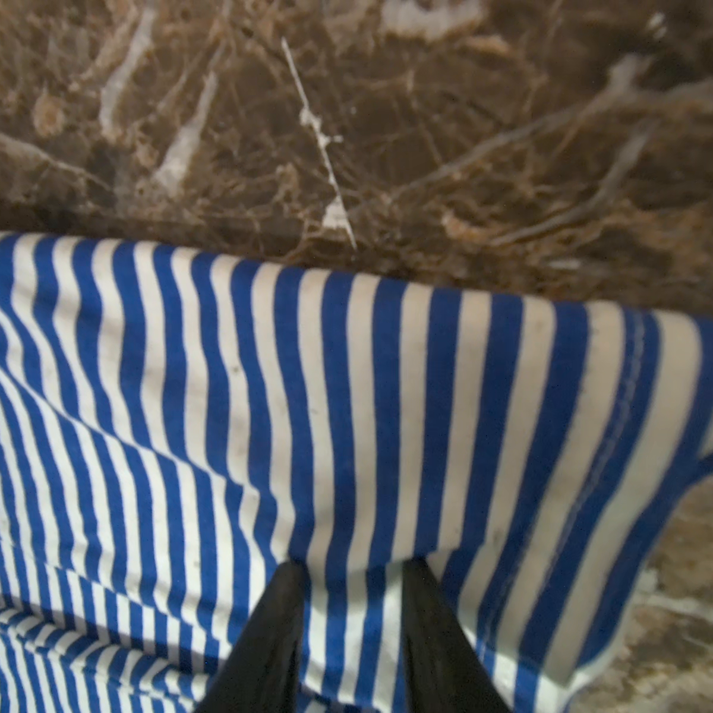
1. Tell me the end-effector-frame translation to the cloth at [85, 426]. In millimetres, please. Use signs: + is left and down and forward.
(+71, -25, +23)
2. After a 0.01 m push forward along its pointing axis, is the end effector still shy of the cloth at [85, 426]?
yes
